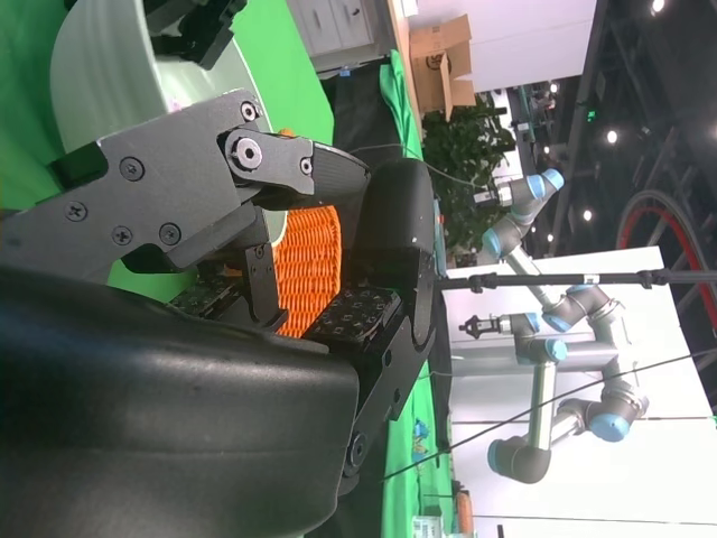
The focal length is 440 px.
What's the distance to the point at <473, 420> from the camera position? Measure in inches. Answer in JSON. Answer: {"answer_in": 75.1}
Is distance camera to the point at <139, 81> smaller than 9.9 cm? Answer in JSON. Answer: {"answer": false}
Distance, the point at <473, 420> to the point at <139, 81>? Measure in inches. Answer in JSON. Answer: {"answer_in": 76.9}
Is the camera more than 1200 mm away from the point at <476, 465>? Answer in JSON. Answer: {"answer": true}
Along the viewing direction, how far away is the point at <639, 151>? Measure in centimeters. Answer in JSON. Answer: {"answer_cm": 478.2}
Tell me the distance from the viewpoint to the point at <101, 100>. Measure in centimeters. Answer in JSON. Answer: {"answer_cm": 22.2}
